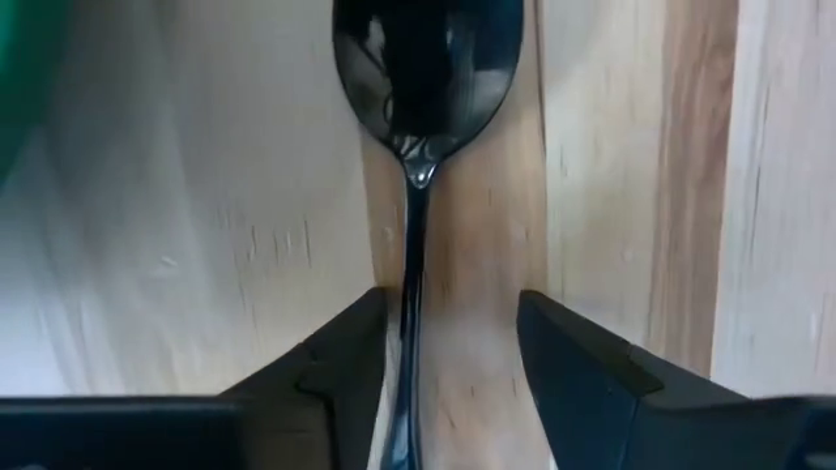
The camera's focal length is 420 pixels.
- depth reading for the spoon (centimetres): 7.5
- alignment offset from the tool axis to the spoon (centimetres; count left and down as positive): +0.9, -6.1
